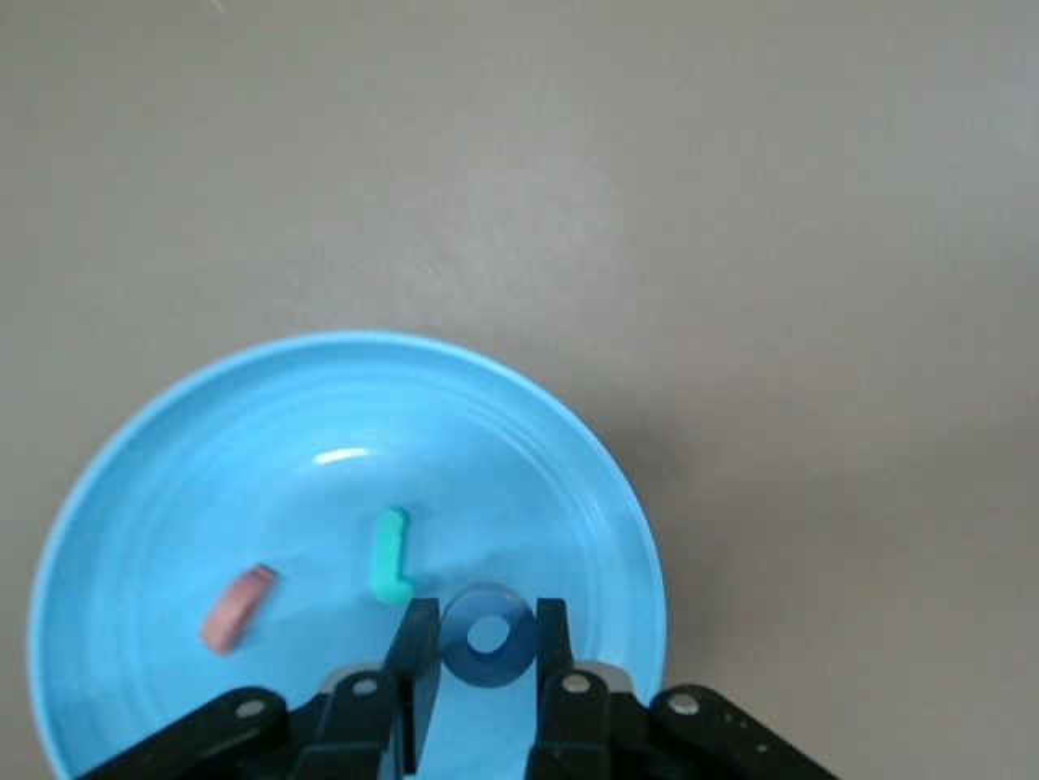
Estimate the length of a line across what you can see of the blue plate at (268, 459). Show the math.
Physical span ≈ 18.3 cm
Edges: (38, 576), (633, 495)
Span in the image = sqrt((633 - 38)^2 + (576 - 495)^2) = 600 px
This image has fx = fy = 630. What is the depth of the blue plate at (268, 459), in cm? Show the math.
Depth = focal length * physical span / span in the image = 630 * 18.3 / 600 = 19.2 cm
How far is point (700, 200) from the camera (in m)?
0.23
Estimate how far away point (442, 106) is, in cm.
22.0
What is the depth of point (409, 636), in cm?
14.0
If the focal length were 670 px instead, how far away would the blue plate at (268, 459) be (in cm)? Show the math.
Depth = focal length * physical span / span in the image = 670 * 18.3 / 600 = 20.4 cm
